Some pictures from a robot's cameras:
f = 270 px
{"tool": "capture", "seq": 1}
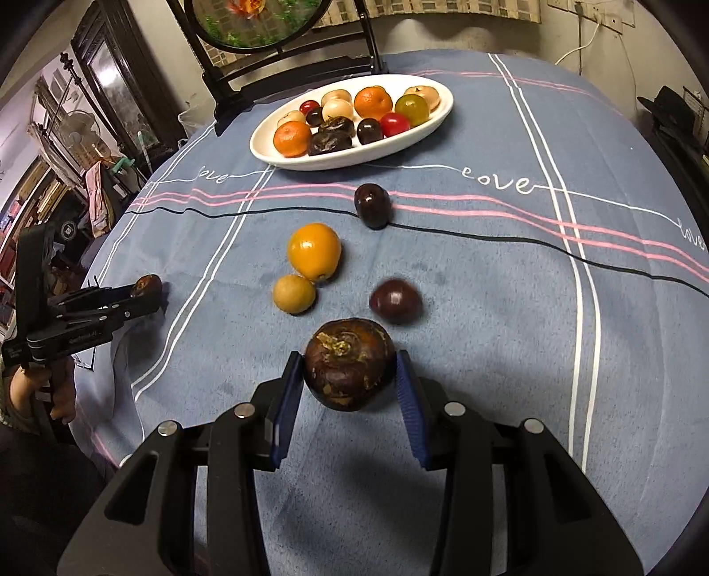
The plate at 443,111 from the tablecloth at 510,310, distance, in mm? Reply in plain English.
Straight-line distance, the plate at 443,111 to the tablecloth at 510,310: 206 millimetres.

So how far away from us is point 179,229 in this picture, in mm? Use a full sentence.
Relative to the camera, point 179,229 sits at a depth of 289 millimetres.

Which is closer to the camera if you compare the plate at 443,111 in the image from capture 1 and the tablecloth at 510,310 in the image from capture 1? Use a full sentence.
For the plate at 443,111 in the image from capture 1 versus the tablecloth at 510,310 in the image from capture 1, closer to the camera is the tablecloth.

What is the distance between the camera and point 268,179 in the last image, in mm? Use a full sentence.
The camera sees point 268,179 in the last image at a depth of 291 millimetres.

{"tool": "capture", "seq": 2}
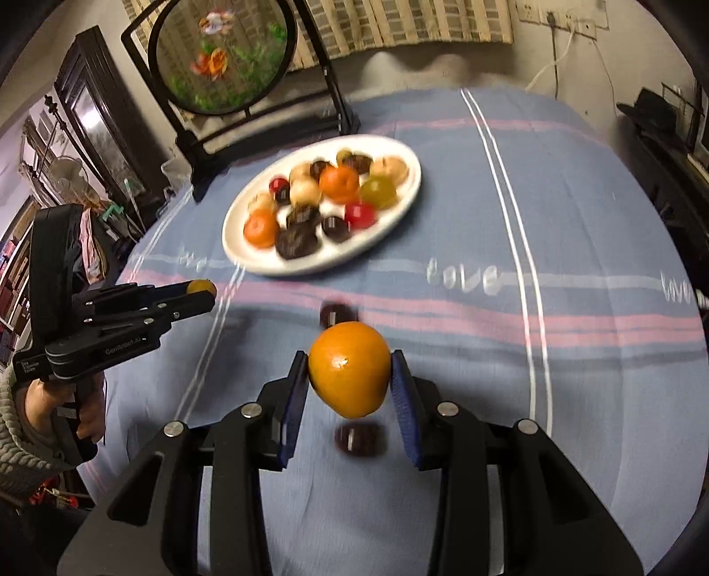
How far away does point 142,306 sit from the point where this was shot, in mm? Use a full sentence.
From the look of it, point 142,306 is 187 millimetres from the camera.

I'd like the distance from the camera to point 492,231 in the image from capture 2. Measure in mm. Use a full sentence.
The depth of point 492,231 in the image from capture 2 is 230 millimetres.

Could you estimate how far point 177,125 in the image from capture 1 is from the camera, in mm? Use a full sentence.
In camera coordinates, point 177,125 in the image from capture 1 has a depth of 1126 millimetres.

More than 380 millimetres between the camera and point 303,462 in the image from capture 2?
No

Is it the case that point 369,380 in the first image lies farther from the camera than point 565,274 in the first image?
No

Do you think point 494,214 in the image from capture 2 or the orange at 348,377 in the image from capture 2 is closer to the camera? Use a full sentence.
Of point 494,214 in the image from capture 2 and the orange at 348,377 in the image from capture 2, the shallower in depth is the orange at 348,377 in the image from capture 2.

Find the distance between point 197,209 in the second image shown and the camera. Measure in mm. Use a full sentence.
From where the picture was taken, point 197,209 in the second image shown is about 463 millimetres away.

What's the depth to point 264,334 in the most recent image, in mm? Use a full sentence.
The depth of point 264,334 in the most recent image is 251 millimetres.

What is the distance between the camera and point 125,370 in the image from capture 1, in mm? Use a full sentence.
From the look of it, point 125,370 in the image from capture 1 is 200 millimetres from the camera.

